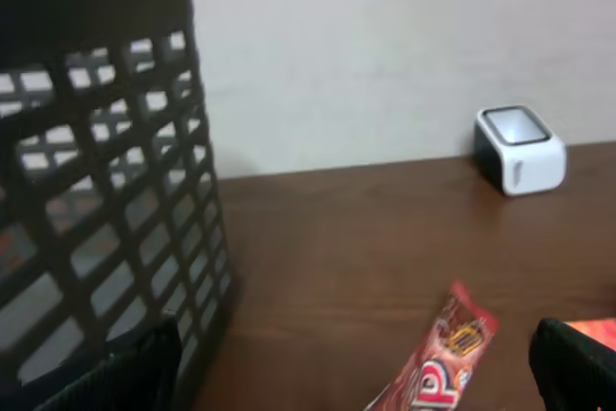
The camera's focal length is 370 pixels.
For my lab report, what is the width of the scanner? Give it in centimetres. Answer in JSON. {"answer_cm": 12.3}
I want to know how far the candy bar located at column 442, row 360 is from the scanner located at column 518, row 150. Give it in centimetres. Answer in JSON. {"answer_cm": 30.9}
